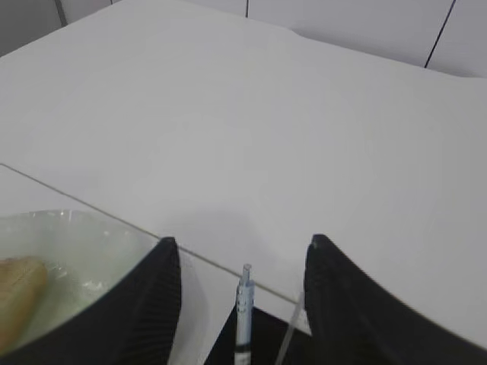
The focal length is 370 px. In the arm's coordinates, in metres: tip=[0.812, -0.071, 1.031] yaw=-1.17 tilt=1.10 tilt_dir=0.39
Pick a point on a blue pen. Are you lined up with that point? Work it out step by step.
Blue pen: at (243, 312)
Where the gripper would land if lowered vertically: (231, 357)
Gap right in the image ≈ 0.008 m
Gap up in the image ≈ 0.023 m
Image right, in the arm's axes = (cos(yaw), sin(yaw)) = (cos(-1.17), sin(-1.17)) = (0.390, -0.921)
Image up, in the arm's axes = (-sin(yaw), cos(yaw)) = (0.921, 0.390)
Move = gap right × image right + gap up × image up = 0.008 × (0.390, -0.921) + 0.023 × (0.921, 0.390) = (0.024, 0.002) m
Target = tip + move = (0.812, -0.071) + (0.024, 0.002) = (0.836, -0.069) m
Distance to move = √(0.024² + 0.002²) = 0.024 m
Lined up (within 0.02 m)? 0.024 ≥ 0.02, so no
